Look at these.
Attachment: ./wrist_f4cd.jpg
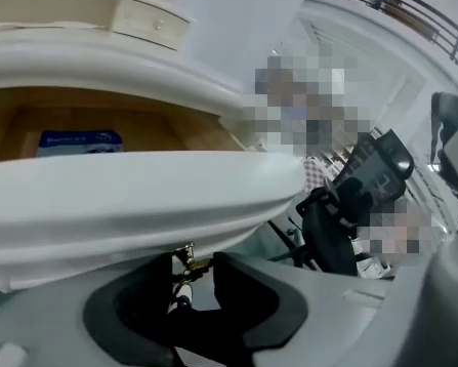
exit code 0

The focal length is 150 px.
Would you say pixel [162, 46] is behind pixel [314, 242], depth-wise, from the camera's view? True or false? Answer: false
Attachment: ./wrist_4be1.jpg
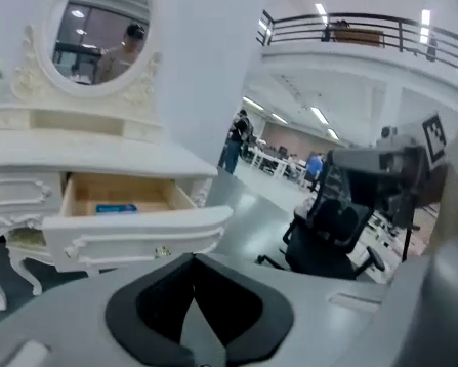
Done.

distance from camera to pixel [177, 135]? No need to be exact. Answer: 88 cm
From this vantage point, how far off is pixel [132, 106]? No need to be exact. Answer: 59 cm
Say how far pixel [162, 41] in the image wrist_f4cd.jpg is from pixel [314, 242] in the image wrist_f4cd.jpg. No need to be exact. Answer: 100 cm
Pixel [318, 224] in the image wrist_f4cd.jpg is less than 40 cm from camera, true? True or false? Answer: false
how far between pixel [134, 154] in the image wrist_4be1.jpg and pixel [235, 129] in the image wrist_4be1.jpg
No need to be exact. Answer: 400 cm
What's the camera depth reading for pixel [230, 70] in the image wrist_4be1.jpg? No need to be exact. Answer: 93 cm
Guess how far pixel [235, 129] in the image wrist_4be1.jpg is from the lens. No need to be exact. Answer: 416 cm
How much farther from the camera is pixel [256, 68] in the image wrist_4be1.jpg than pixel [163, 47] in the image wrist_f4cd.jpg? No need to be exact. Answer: 312 cm
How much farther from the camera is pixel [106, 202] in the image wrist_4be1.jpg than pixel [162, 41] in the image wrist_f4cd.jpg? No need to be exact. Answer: 11 cm
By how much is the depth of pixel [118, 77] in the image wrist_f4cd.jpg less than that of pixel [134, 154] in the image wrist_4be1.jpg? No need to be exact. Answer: 36 cm
